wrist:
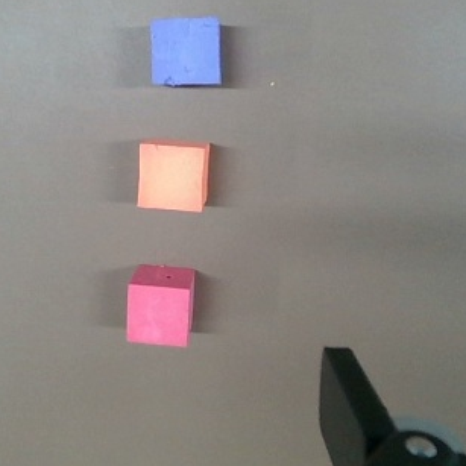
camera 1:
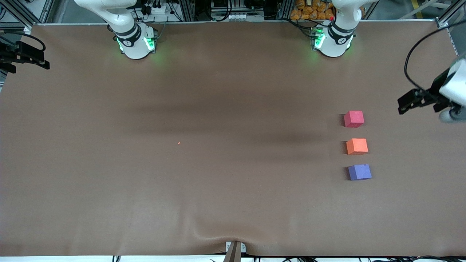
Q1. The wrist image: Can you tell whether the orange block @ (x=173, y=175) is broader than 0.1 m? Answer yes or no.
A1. No

